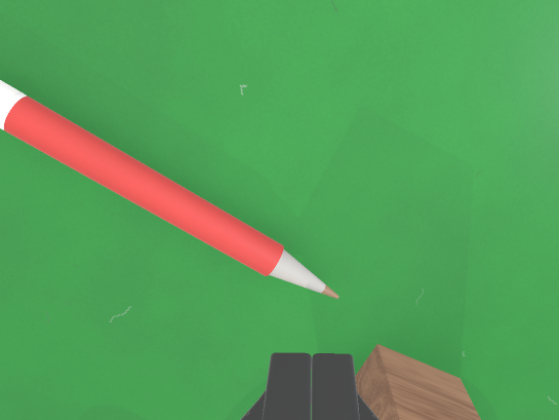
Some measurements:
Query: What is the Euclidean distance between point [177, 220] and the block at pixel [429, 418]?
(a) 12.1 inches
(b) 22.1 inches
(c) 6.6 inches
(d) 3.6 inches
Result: (d) 3.6 inches
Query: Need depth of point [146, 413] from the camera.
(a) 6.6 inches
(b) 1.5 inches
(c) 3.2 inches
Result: (a) 6.6 inches
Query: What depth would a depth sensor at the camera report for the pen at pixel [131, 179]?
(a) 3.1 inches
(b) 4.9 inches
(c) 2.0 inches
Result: (b) 4.9 inches
